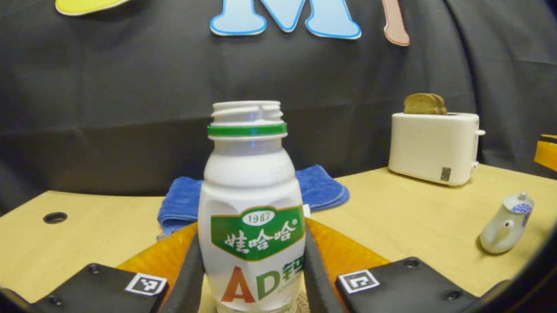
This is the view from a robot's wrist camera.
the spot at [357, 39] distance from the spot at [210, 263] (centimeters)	56.9
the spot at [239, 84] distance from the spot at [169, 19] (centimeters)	21.7
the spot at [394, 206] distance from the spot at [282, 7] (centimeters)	50.9
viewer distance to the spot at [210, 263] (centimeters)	10.2
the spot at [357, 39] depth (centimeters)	45.4
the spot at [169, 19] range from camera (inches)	12.7
